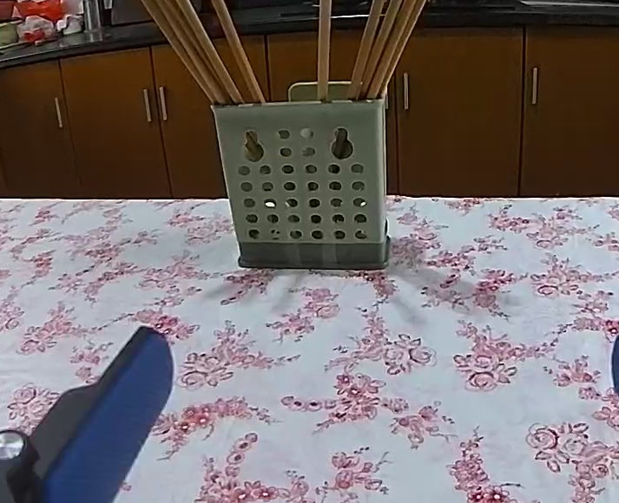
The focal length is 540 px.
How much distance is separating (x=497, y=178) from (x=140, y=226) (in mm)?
1277

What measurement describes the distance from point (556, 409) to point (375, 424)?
0.104 m

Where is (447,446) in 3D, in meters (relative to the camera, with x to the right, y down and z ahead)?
(0.070, 0.107, 0.267)

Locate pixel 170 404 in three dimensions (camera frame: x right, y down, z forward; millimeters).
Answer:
(-88, 96, 316)

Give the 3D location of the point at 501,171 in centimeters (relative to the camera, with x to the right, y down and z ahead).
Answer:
(58.4, -24.1, 154.3)

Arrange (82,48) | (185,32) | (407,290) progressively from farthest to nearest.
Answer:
1. (82,48)
2. (407,290)
3. (185,32)

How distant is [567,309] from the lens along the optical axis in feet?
1.178

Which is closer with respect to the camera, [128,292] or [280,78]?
[128,292]

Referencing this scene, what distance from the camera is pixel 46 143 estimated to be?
1.765 m

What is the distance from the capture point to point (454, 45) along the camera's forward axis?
4.553 ft

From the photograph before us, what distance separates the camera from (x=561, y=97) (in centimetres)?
139.7

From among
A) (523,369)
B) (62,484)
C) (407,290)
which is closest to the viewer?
(62,484)

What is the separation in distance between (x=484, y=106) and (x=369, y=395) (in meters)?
1.339

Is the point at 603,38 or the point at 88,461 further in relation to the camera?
the point at 603,38

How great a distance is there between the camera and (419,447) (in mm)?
269

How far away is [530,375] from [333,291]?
167 mm

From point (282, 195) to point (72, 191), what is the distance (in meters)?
1.668

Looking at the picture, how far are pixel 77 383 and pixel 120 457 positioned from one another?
0.906 ft

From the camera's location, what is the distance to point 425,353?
0.339 m

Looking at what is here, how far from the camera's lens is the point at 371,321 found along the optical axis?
0.375m

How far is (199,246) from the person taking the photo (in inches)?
19.77

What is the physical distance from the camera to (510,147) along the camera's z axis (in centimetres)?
150.3

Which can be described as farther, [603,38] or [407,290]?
[603,38]
